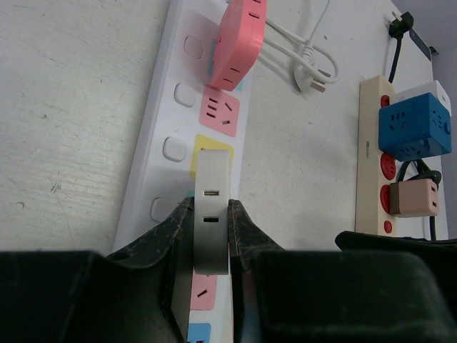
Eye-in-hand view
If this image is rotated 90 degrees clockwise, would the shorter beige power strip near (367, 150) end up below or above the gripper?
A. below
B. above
A
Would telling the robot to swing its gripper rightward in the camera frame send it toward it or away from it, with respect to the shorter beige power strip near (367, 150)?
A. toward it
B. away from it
A
